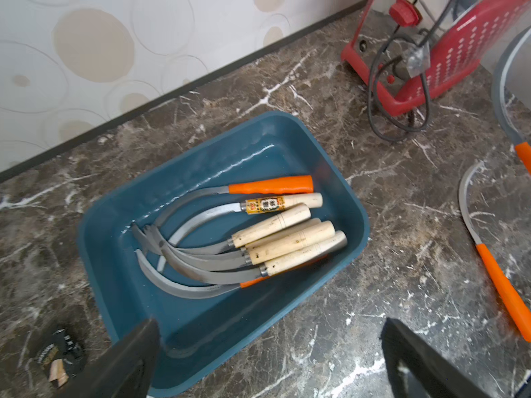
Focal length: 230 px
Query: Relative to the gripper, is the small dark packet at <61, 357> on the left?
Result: Yes.
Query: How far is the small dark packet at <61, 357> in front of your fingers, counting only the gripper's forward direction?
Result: About 112 mm.
